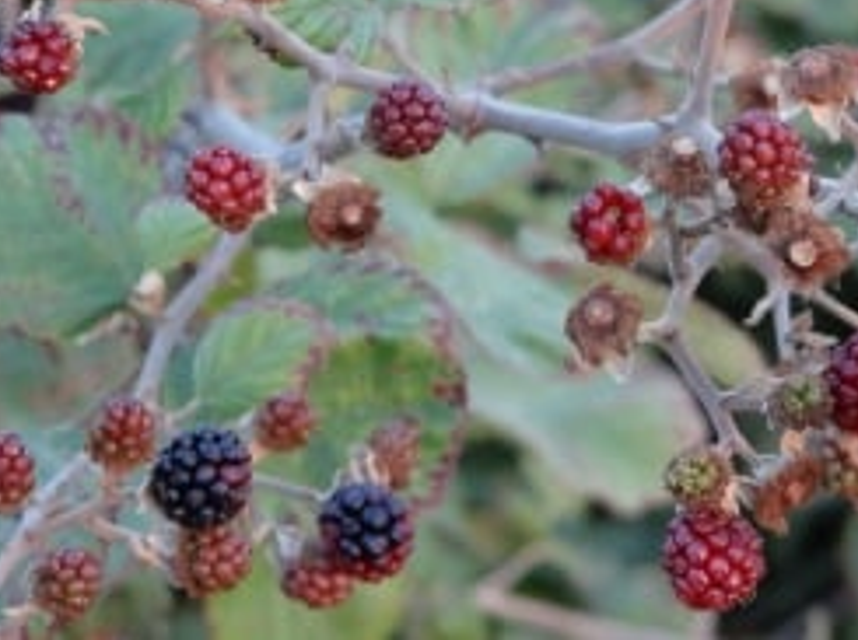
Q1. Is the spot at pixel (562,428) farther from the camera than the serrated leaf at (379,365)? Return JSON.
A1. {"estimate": true}

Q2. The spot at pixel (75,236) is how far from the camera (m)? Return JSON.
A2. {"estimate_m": 0.587}

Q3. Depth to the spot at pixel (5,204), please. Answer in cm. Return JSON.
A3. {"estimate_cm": 58.6}

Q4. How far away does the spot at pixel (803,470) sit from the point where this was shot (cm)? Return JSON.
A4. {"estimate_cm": 51.5}

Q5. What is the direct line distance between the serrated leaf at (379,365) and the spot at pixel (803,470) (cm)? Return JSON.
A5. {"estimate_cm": 10.3}

